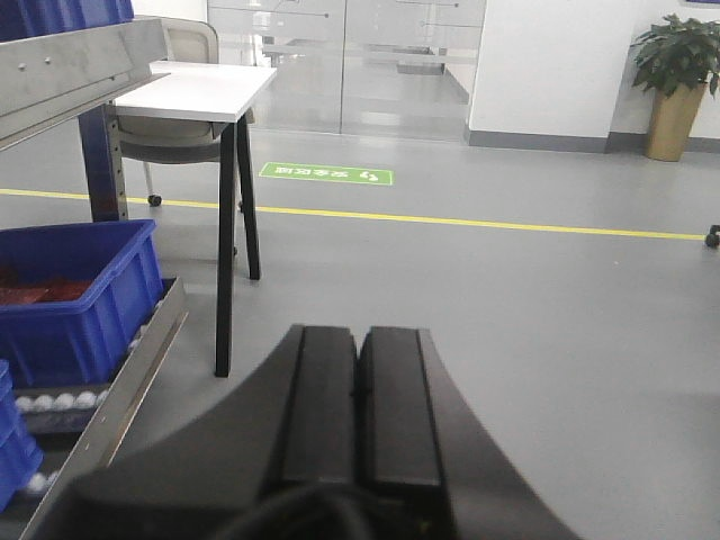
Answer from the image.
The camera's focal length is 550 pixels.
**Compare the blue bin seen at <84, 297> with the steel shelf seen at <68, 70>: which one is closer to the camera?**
The steel shelf.

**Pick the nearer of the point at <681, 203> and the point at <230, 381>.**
The point at <230, 381>.

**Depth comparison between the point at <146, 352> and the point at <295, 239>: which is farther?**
The point at <295, 239>.

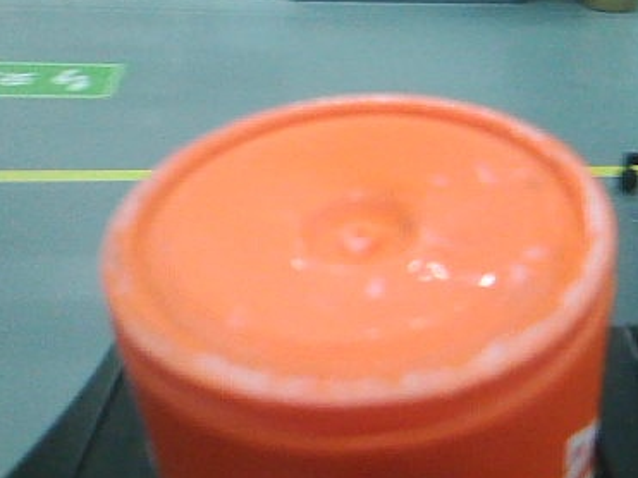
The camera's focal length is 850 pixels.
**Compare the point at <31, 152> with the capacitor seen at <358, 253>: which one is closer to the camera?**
The capacitor seen at <358, 253>.

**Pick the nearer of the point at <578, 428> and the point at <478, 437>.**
The point at <478, 437>.

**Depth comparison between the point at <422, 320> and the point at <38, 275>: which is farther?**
The point at <38, 275>.

